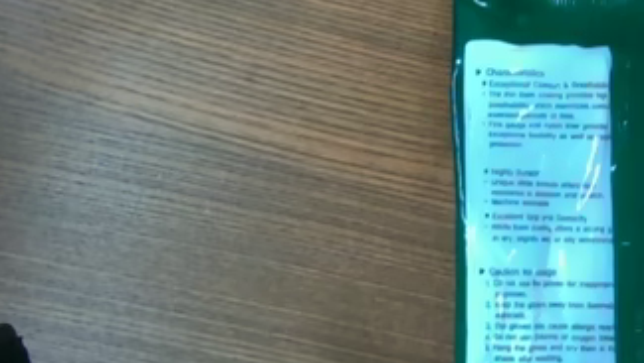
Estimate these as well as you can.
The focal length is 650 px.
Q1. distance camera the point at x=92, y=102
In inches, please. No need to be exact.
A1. I'd say 9 inches.

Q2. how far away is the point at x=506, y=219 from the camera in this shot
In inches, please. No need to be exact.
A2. It's 9 inches away.

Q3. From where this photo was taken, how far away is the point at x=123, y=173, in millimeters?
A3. Roughly 235 millimeters.

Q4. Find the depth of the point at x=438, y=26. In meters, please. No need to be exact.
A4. 0.23 meters.

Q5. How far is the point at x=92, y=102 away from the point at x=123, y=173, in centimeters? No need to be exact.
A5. Just about 3 centimeters.

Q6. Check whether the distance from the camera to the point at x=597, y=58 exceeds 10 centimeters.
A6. yes

